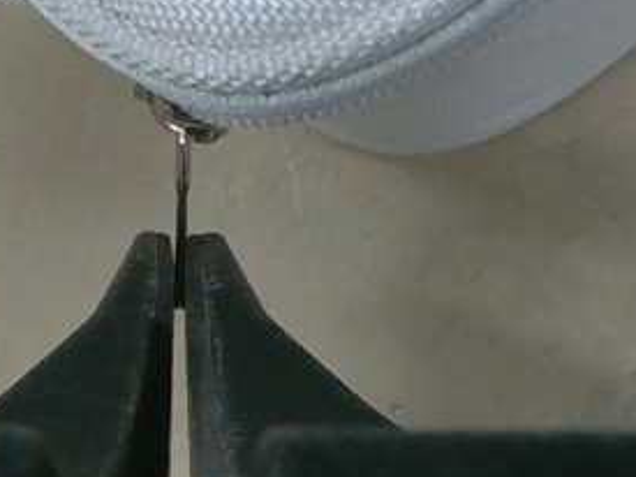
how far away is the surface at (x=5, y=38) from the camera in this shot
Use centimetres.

22.3

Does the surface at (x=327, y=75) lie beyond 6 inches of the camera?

No.

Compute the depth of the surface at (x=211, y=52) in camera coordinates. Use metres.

0.112

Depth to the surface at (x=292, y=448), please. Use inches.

1.4

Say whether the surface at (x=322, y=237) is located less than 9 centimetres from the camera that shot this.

No.

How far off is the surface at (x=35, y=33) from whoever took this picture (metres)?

0.222

